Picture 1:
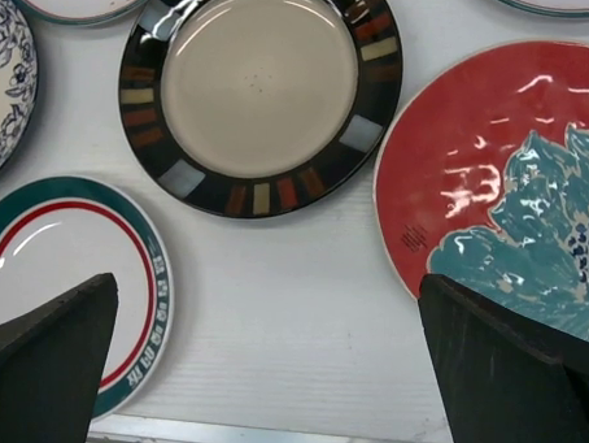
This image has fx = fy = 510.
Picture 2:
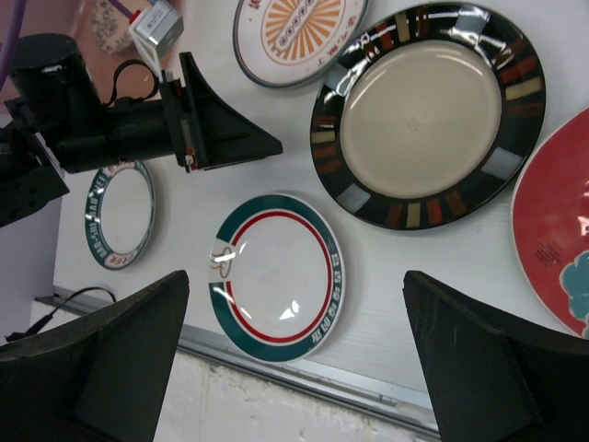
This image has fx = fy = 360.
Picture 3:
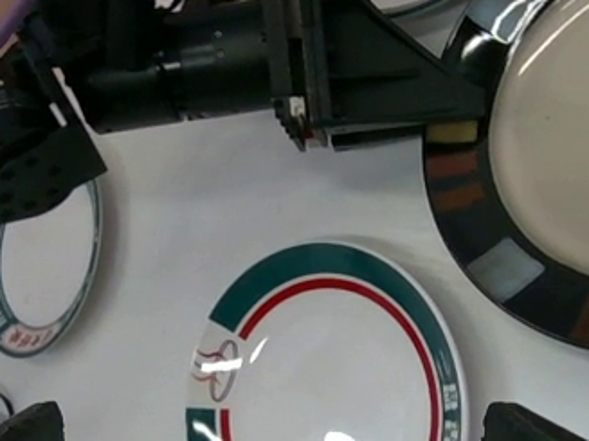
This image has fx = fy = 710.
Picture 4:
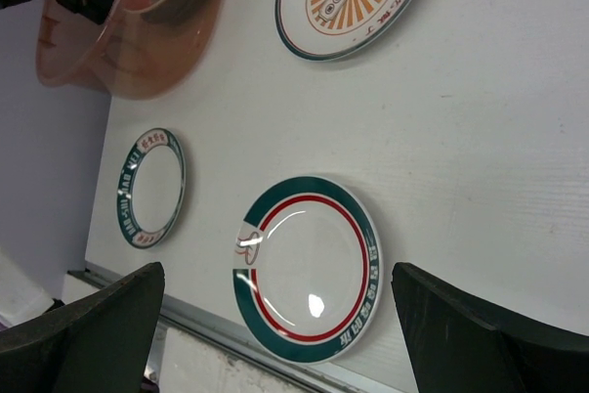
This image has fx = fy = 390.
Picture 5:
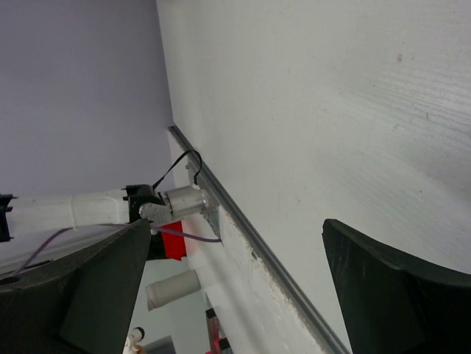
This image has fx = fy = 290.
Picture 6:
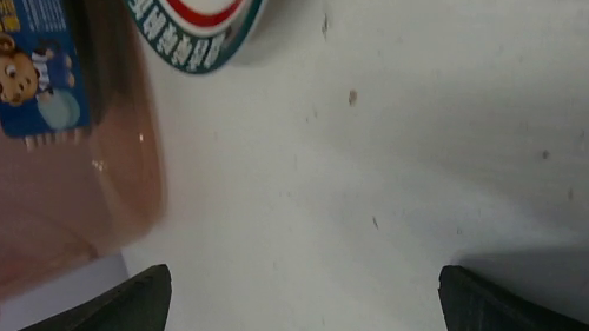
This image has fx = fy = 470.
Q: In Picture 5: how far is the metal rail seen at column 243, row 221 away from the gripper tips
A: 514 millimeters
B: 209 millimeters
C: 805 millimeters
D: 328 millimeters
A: D
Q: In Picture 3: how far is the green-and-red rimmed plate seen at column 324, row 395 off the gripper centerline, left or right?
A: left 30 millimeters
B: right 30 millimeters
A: B
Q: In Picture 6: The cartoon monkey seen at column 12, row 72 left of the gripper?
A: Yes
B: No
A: A
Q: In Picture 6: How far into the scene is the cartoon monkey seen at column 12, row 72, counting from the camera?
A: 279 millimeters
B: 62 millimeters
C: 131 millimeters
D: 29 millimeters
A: A
